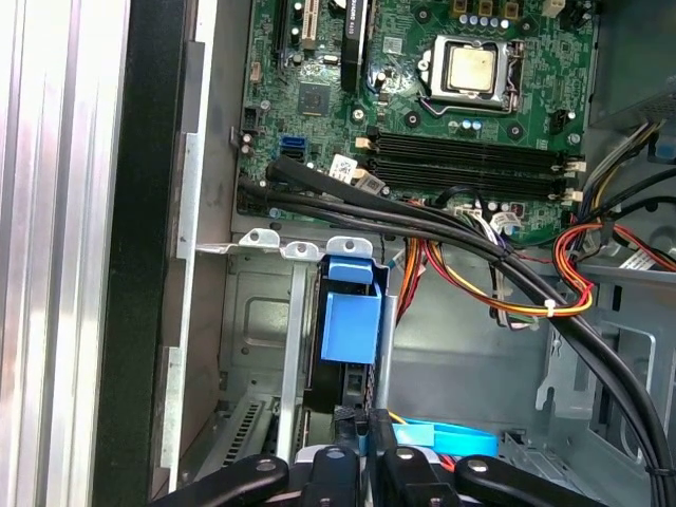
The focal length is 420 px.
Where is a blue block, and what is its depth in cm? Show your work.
Position in the image: (353, 316)
Opposite edges: (348, 361), (355, 295)
Span in pixels = sqrt((355 - 348)^2 + (361 - 295)^2) = 66 px
True span: about 2.6 cm
Depth = focal length * true span / span in pixels = 420 * 2.6 / 66 = 16.5 cm
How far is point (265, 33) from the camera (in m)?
0.294
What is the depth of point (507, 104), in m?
0.297
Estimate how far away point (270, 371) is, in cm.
31.4
